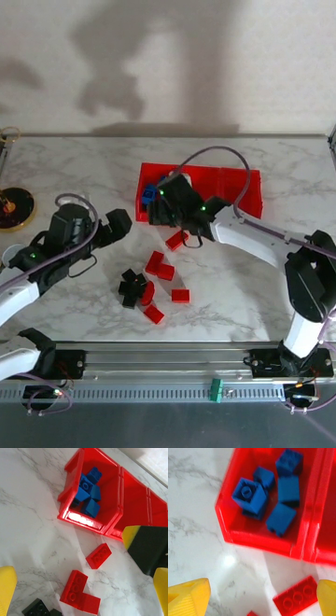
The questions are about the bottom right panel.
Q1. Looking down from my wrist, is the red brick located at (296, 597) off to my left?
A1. No.

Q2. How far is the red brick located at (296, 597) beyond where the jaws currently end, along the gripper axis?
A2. It's 6.3 cm.

